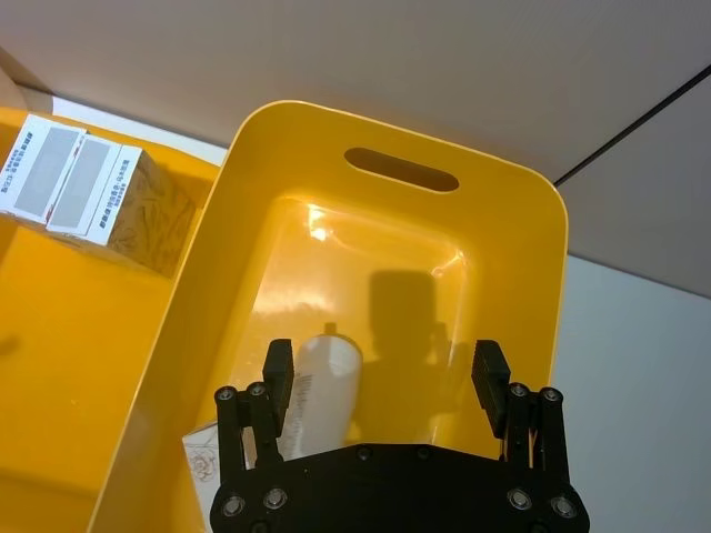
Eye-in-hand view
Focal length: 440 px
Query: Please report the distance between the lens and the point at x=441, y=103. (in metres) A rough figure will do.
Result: Roughly 0.24 m
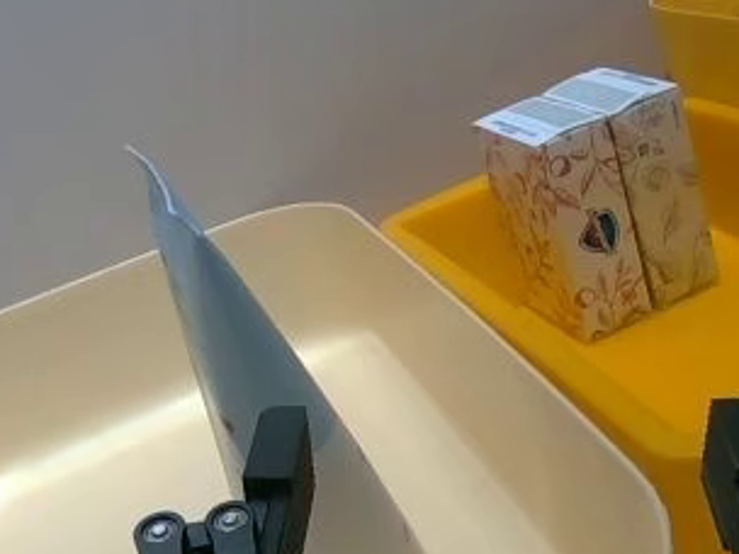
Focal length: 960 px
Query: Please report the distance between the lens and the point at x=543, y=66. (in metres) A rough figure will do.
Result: Roughly 0.51 m
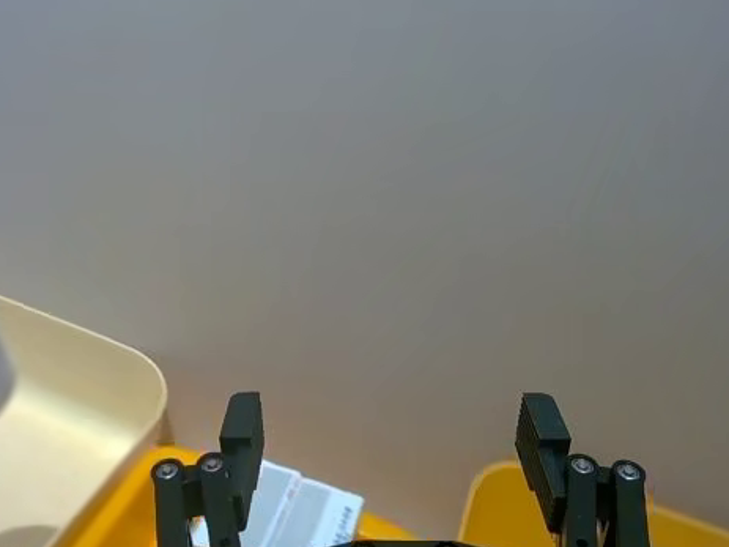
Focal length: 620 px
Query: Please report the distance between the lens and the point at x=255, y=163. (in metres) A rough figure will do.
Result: Roughly 0.32 m
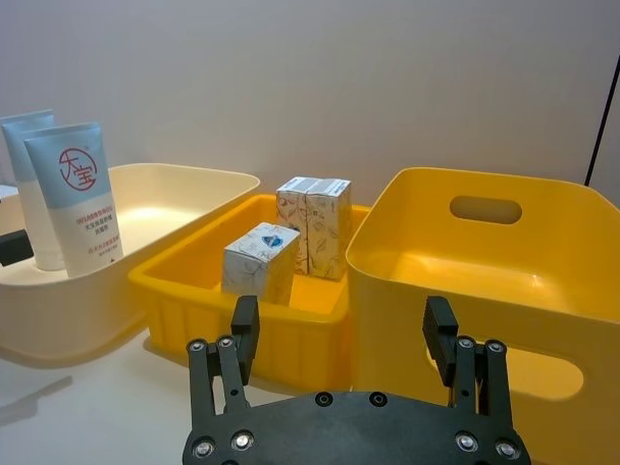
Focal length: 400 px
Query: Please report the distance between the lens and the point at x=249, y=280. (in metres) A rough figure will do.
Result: Roughly 0.29 m
